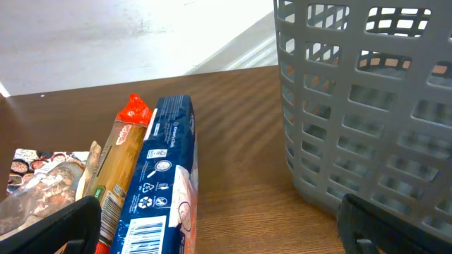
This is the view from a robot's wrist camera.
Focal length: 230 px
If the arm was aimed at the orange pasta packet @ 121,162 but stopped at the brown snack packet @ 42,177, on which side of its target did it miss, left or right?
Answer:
left
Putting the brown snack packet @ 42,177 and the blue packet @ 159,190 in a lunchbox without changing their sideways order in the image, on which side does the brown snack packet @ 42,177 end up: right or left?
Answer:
left
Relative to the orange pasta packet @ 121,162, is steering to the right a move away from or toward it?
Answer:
away from
